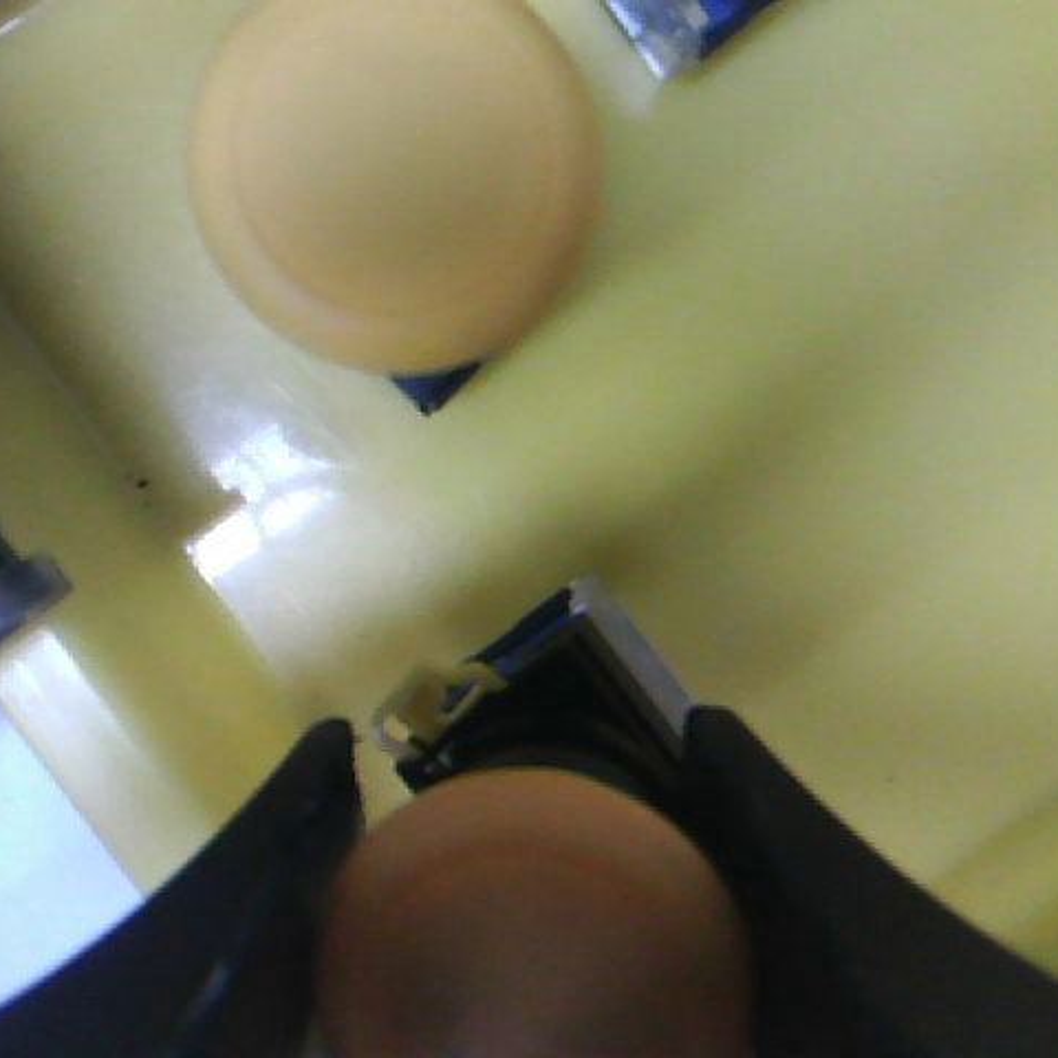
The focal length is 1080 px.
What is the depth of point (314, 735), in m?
0.109
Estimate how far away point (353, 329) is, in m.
0.105
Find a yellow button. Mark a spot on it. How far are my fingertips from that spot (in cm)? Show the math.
Where the fingertips would meet: pixel (542, 801), depth ≈ 11.7 cm
Yellow button: pixel (397, 159), depth ≈ 10.5 cm
Forward = object depth - fingertip depth = 10.5 - 11.7 = -1.2 cm
Right of the fingertips ≈ -1.4 cm
Down from the fingertips ≈ -6.5 cm
Straight-line distance = sqrt(forward^2 + right^2 + down^2) = sqrt((-1.2)^2 + (-1.4)^2 + (-6.5)^2) = 6.8 cm
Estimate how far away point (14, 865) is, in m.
0.181
